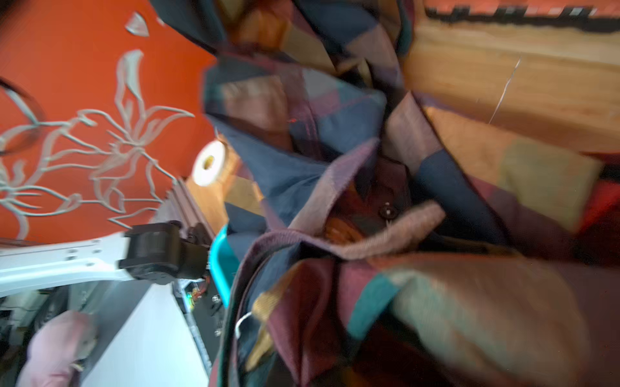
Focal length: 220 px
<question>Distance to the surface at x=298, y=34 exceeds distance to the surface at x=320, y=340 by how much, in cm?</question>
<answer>20.6 centimeters.</answer>
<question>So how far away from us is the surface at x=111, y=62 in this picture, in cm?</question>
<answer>46.8 centimeters.</answer>
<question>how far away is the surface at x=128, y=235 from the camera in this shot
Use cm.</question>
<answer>35.0 centimeters.</answer>
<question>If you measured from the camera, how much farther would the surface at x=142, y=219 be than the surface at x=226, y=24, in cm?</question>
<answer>40.8 centimeters.</answer>
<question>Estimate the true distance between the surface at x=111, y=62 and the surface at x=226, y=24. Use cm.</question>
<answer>40.9 centimeters.</answer>
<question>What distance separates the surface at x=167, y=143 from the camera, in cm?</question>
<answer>60.4 centimeters.</answer>
